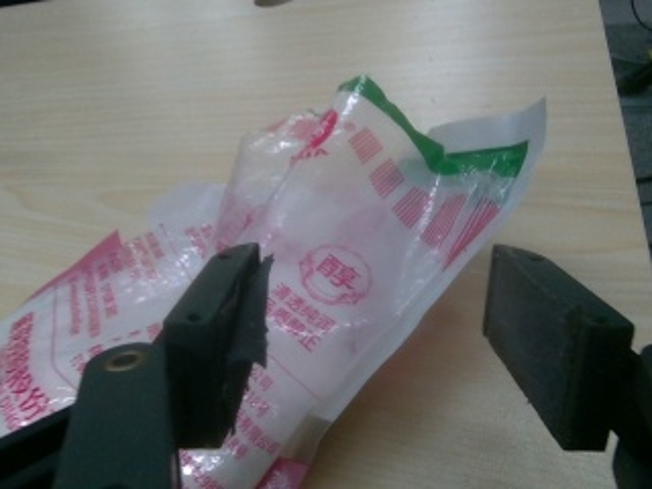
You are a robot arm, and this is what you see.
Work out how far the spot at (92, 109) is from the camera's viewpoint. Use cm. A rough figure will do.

Looks like 34 cm.

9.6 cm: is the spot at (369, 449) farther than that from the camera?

Yes

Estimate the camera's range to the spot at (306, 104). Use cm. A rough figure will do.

28 cm from the camera.

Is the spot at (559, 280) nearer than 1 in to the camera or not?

No

